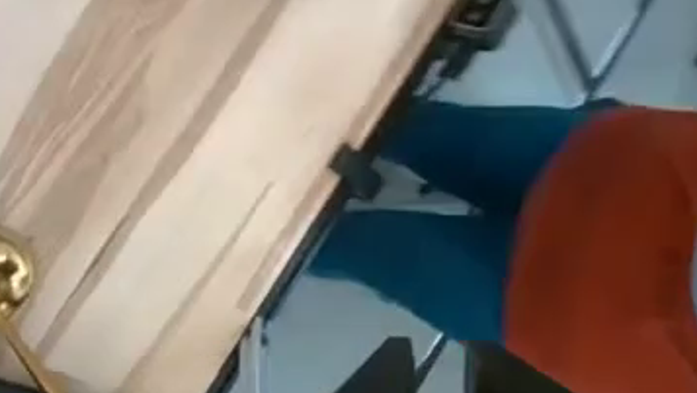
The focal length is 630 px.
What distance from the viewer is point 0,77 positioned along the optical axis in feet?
1.059

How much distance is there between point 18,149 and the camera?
0.334 m

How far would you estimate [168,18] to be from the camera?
1.227 feet

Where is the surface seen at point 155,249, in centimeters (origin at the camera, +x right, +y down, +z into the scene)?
(-11.9, 3.3, 39.8)

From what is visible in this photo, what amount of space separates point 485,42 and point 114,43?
0.287 m

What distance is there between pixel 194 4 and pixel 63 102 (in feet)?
0.307

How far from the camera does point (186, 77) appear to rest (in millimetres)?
388

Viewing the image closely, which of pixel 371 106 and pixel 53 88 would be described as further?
pixel 371 106

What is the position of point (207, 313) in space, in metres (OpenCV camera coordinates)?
(-0.097, 0.081, 0.437)

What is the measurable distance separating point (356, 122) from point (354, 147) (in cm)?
1.9

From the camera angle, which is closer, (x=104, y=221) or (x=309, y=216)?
(x=104, y=221)

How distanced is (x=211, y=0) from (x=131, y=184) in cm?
11.8

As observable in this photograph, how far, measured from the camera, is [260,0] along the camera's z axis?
0.411 meters

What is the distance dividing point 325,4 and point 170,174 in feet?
0.510

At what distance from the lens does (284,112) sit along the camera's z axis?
441mm

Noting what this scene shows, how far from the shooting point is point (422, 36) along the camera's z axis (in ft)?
1.642

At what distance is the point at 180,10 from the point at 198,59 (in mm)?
29

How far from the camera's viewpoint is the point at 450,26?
20.04 inches

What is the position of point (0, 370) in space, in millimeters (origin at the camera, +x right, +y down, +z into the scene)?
(-192, 96, 351)

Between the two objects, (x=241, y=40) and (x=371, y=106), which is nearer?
(x=241, y=40)

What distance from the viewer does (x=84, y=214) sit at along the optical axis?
1.195ft
